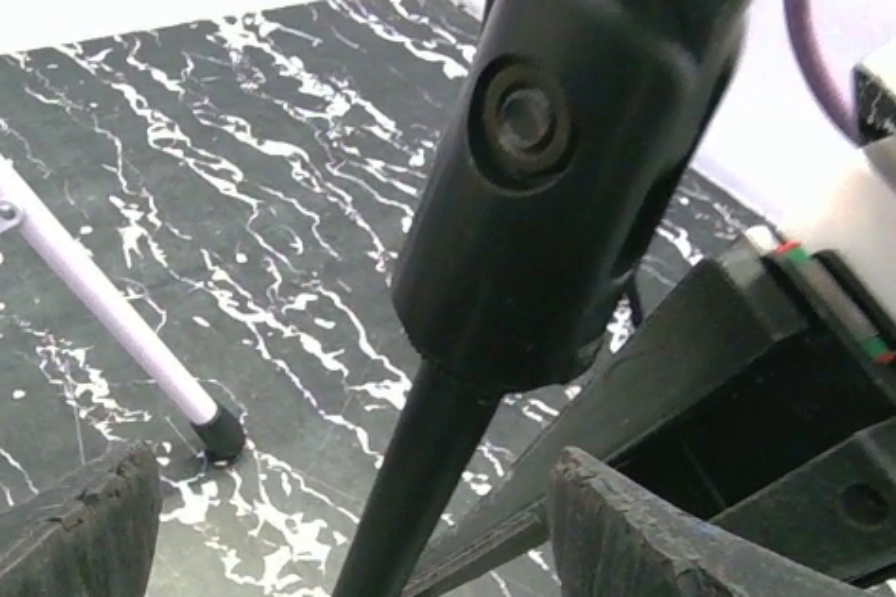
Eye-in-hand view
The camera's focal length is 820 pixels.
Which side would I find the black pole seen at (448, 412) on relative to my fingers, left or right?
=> right
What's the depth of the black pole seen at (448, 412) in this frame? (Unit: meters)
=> 0.106 m
